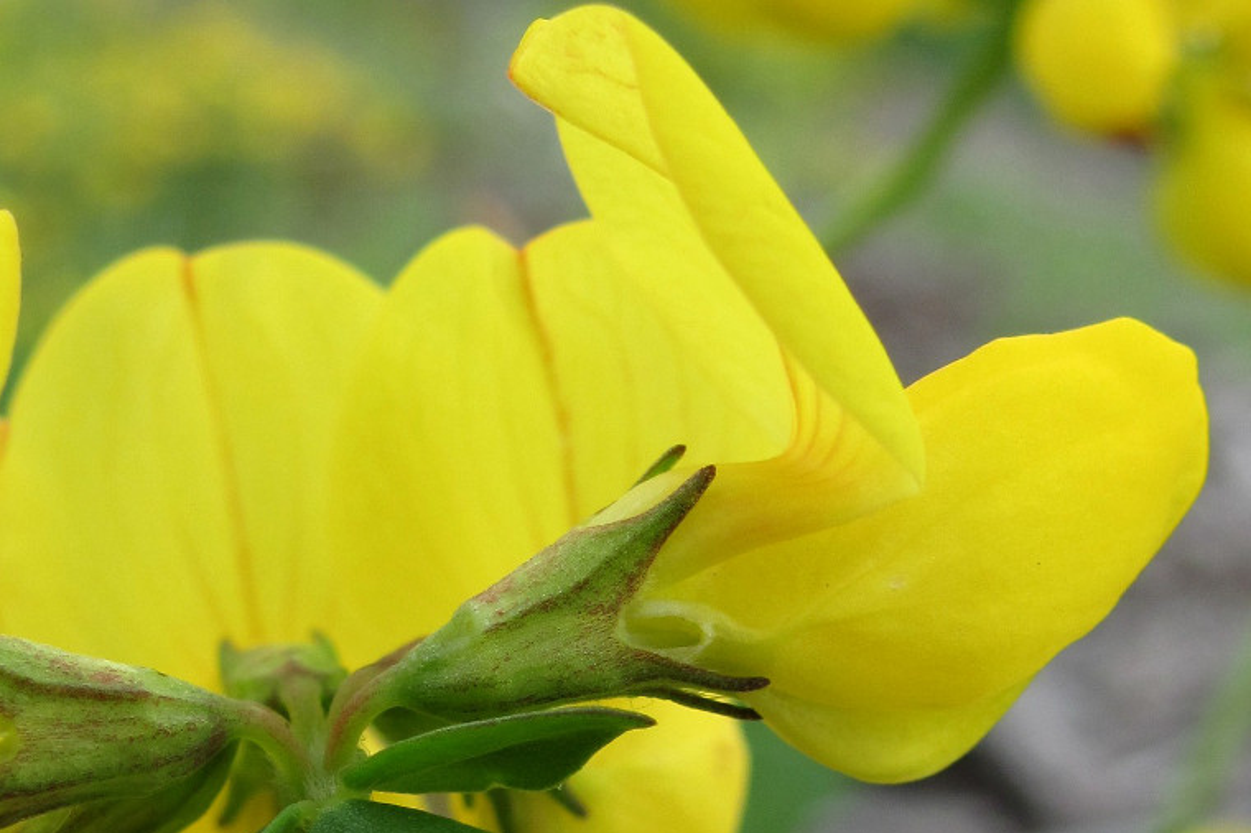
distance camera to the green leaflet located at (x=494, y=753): 5.5 cm
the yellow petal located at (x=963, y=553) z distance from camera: 5.6 cm
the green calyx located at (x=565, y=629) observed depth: 5.6 cm
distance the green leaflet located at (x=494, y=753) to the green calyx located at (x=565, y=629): 0.3 cm
